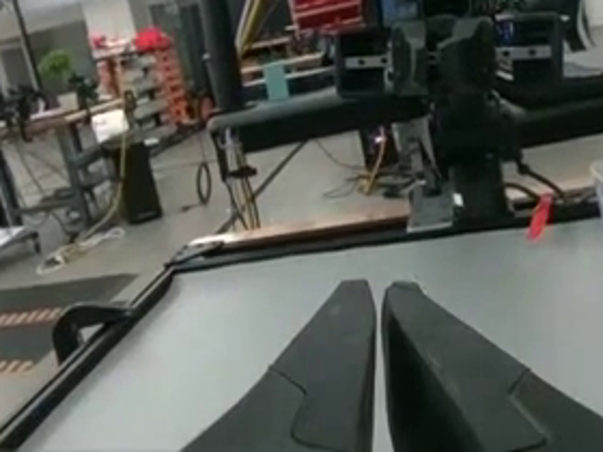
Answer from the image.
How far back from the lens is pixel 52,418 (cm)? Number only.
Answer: 48.6
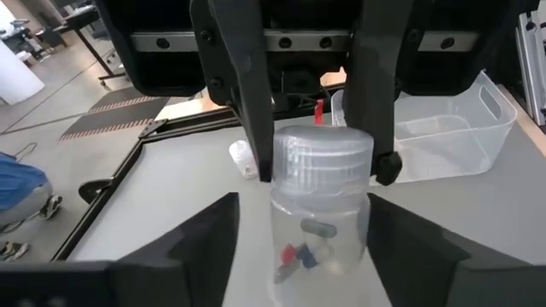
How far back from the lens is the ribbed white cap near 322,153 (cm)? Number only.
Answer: 8.5
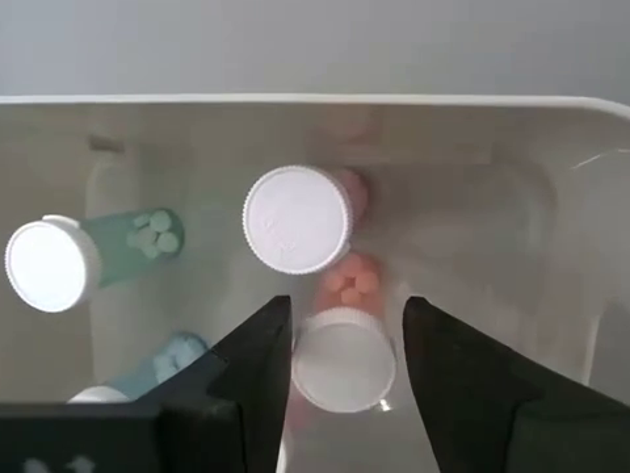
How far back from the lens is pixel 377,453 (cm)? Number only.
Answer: 18.9
